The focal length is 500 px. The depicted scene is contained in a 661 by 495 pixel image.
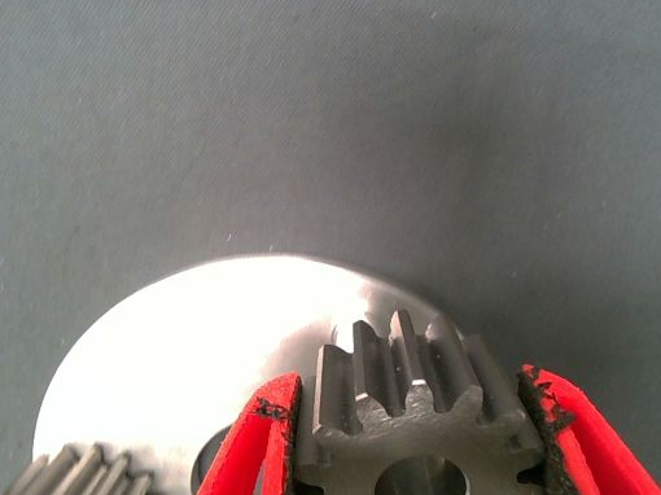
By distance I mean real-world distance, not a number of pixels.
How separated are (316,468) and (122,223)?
8.8 centimetres

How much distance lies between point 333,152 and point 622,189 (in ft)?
0.262

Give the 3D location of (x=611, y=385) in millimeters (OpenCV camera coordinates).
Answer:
(85, 42, 143)

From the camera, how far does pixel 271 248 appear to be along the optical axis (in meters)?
0.136

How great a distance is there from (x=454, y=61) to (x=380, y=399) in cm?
8.9

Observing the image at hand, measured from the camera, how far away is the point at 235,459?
0.072 metres

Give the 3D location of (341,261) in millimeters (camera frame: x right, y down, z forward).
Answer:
(3, 4, 136)

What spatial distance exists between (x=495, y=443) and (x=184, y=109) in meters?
0.106

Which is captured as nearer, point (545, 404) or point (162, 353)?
point (545, 404)

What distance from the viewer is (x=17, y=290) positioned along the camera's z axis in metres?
0.140

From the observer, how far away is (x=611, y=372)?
0.142m

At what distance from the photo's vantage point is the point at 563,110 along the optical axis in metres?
0.126

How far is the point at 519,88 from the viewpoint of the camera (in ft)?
0.411

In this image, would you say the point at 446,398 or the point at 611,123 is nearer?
the point at 446,398

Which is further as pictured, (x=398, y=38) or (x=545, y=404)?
(x=398, y=38)

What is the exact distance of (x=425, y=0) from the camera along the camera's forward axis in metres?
0.122

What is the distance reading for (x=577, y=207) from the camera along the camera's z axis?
0.132 meters

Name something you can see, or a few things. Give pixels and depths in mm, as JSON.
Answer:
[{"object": "smaller gear", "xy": [403, 450], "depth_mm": 76}, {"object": "round plate", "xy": [182, 367], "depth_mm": 139}]
